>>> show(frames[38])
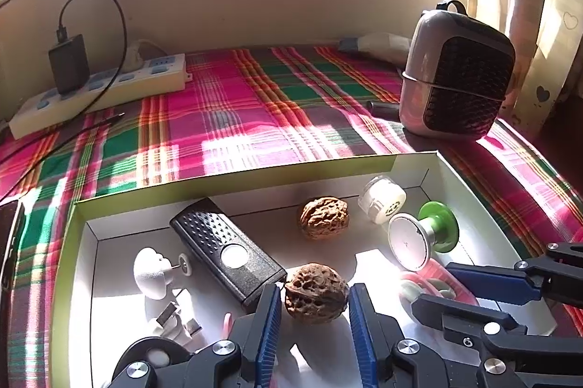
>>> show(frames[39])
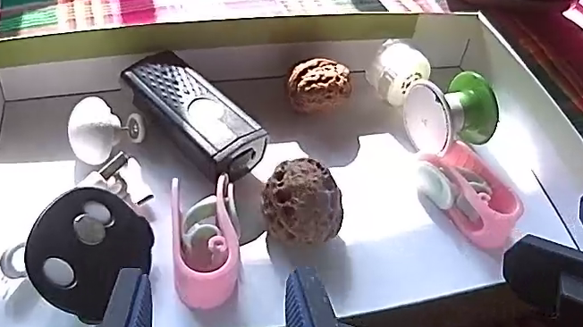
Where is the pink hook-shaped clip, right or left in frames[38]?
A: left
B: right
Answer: B
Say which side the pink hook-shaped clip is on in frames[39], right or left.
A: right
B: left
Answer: B
